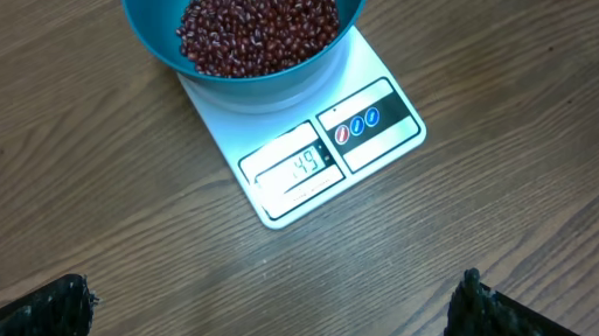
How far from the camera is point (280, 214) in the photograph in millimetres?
297

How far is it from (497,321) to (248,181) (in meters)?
0.236

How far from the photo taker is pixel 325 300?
0.296 meters

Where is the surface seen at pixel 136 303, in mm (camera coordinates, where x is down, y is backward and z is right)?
(109, -296, -131)

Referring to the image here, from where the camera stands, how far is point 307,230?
0.309 meters

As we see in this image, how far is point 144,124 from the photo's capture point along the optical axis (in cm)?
33.4

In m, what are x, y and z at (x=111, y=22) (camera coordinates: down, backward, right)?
(-0.144, -0.361, -0.186)

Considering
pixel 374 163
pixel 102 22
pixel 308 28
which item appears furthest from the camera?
pixel 102 22

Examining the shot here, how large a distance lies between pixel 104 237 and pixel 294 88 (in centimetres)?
20.1

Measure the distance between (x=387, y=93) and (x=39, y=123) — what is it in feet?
1.032

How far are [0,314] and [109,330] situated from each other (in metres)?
0.264

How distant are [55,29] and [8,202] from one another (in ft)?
0.575

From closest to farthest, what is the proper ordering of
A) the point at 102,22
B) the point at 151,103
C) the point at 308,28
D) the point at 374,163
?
the point at 308,28
the point at 374,163
the point at 151,103
the point at 102,22

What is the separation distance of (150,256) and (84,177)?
9.3 centimetres

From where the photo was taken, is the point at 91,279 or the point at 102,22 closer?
the point at 91,279

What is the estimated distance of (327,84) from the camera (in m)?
0.314

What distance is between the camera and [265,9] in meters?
0.296

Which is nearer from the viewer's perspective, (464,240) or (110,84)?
(464,240)

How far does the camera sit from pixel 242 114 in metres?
0.307

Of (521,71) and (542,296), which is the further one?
(521,71)

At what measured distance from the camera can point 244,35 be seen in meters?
0.290

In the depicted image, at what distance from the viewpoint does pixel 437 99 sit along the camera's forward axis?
0.336 m

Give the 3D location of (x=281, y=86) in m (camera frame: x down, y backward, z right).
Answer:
(-0.055, -0.259, -0.012)
